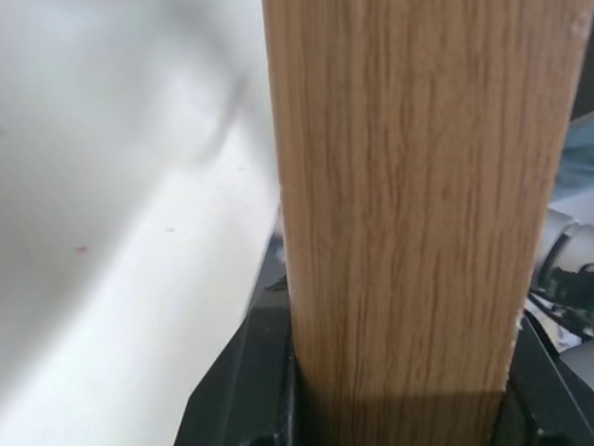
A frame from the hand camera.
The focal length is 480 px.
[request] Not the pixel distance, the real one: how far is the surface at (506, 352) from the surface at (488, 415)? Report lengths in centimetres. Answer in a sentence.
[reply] I get 1.0 centimeters.
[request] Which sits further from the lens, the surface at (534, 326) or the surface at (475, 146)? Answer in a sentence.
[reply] I think the surface at (534, 326).
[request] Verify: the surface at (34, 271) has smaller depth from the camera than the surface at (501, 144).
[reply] no
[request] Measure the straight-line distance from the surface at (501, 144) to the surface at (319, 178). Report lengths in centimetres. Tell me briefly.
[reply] Around 2.0 centimeters, point to point.
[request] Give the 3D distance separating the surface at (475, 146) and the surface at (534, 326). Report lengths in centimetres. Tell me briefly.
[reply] Somewhere around 4.5 centimeters.
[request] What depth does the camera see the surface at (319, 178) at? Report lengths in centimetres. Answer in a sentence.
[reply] The surface at (319, 178) sits about 5.3 centimeters away.
